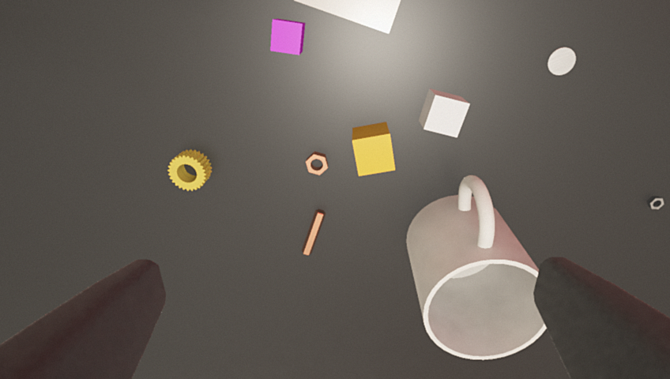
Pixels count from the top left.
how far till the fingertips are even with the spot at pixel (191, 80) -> Around 24.1 cm
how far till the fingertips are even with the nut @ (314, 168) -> Around 23.3 cm
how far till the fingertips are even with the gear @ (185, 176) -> Around 23.3 cm
